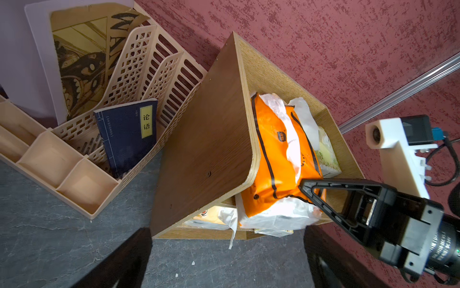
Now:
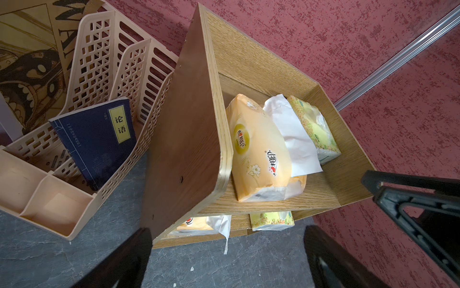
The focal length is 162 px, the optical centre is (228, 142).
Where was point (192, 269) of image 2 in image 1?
[193, 263]
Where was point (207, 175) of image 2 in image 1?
[238, 171]
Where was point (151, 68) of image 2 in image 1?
[179, 75]
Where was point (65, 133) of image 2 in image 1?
[103, 124]
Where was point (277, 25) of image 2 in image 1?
[293, 50]
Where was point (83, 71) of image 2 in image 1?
[122, 72]
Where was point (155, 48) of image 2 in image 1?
[186, 60]
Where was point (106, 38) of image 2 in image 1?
[145, 46]
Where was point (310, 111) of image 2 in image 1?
[317, 131]
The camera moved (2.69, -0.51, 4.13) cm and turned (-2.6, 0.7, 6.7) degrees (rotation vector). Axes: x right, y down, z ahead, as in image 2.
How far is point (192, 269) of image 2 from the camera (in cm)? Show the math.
Match in image 1: (193, 263)
Lens distortion: small, but non-square pixels can throw off triangulation
Depth by eye ≈ 40.8 cm
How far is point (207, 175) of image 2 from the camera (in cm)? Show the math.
Match in image 1: (238, 171)
Lens distortion: small
With the camera's turn undone = (238, 171) rotated by (2.6, -0.7, -6.7) degrees = (239, 162)
Disparity in x = 239 − 207 = 32 px
Pixels from centre = 239 − 228 = 11 px
Depth = (focal length × move right − pixels from centre × move ahead) ÷ disparity = (162 × 2.69 − 11 × 4.13) ÷ 32 = (435.78 − 45.43) ÷ 32 = 390.35 ÷ 32 = 12.2 cm
